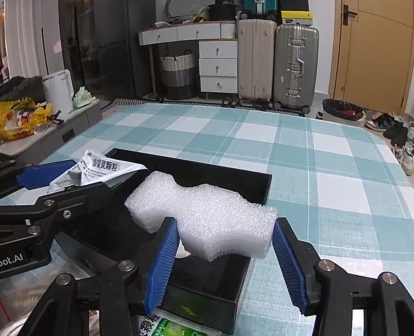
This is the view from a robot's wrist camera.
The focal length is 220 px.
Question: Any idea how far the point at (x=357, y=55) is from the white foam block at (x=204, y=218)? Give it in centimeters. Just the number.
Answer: 241

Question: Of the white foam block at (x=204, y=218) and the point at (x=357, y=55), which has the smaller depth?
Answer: white foam block at (x=204, y=218)

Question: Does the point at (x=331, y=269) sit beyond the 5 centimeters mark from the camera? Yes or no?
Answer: Yes

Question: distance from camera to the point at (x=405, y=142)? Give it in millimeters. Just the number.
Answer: 1241

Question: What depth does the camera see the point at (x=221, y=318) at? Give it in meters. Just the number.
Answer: 0.11

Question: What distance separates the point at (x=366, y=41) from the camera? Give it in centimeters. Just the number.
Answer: 150

